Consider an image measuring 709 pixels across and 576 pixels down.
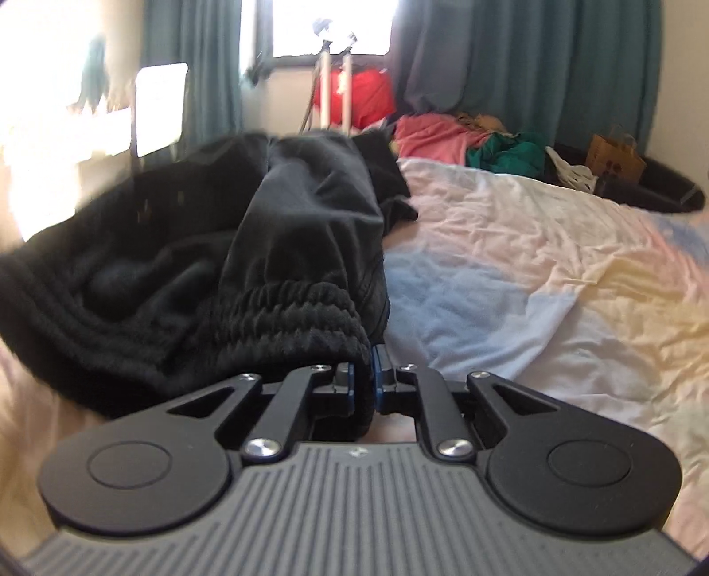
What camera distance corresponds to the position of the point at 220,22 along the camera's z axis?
1216 millimetres

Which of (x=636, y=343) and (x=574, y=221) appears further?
(x=574, y=221)

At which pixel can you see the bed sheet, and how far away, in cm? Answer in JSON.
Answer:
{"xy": [531, 265], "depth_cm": 39.7}

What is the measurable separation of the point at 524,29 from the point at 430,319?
1.683m

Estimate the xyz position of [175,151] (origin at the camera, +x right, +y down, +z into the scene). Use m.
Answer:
(-0.904, -0.593, 1.349)

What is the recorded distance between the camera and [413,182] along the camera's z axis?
22.41 inches

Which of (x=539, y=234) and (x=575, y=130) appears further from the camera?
(x=575, y=130)

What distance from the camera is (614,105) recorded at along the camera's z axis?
3.955 ft

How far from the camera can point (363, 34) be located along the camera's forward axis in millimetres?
1368

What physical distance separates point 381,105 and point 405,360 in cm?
124.7

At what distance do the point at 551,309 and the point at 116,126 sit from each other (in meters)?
1.718

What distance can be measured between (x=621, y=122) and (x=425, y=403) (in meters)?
2.023

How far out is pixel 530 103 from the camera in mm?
1331

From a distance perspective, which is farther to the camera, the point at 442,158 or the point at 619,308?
the point at 442,158

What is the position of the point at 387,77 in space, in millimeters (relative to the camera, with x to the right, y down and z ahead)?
(109, -801, 1184)

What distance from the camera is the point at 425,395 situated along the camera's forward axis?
0.255 ft

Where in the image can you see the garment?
[222,247]

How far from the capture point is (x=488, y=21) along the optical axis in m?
1.160

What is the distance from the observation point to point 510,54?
123.7 cm
